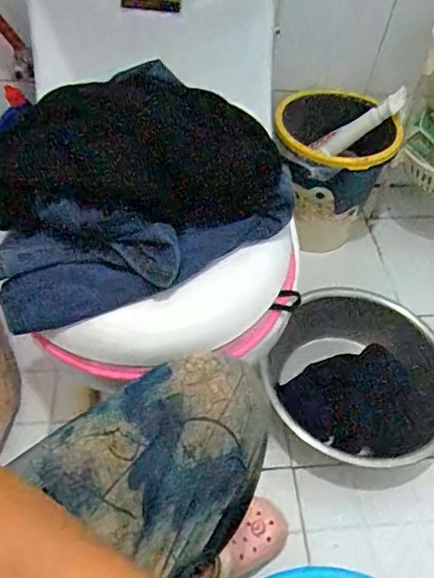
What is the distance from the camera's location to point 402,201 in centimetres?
121.2

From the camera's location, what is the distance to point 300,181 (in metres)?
0.968

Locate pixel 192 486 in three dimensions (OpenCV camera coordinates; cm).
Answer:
(-1.8, 14.6, 36.6)

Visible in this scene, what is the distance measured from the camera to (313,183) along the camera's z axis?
38.50 inches

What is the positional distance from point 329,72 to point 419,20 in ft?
0.665

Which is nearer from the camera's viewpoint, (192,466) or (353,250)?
(192,466)

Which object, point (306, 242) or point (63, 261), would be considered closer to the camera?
point (63, 261)

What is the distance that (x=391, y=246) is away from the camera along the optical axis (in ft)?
3.952

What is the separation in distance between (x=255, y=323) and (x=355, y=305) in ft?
1.596

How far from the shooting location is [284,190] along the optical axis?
51.7 cm

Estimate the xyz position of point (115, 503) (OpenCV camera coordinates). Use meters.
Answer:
(-0.072, 0.153, 0.354)

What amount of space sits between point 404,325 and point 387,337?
38 millimetres

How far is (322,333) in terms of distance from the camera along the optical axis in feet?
3.076

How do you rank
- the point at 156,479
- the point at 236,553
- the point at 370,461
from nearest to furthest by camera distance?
1. the point at 156,479
2. the point at 236,553
3. the point at 370,461

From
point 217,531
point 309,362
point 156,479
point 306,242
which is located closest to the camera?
point 156,479

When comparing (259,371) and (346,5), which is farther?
(346,5)

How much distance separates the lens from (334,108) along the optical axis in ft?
3.540

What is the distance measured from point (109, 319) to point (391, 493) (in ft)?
1.998

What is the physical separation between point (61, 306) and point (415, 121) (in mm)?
880

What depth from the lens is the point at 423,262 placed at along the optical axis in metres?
1.197

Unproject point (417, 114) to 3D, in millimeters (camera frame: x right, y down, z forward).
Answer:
(422, -367, 1030)

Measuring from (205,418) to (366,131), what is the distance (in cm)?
83.9

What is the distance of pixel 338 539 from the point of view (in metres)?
0.780
